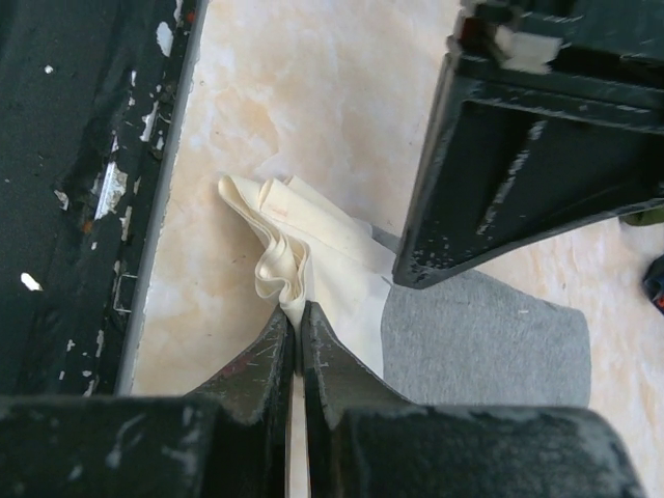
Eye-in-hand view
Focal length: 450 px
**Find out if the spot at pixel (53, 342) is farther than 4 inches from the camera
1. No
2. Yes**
2. Yes

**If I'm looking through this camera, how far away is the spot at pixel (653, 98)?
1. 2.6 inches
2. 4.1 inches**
2. 4.1 inches

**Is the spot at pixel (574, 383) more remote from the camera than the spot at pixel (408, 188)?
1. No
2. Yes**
2. Yes

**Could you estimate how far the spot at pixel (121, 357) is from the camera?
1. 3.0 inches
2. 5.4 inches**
2. 5.4 inches

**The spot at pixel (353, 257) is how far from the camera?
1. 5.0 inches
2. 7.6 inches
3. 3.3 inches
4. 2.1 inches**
2. 7.6 inches

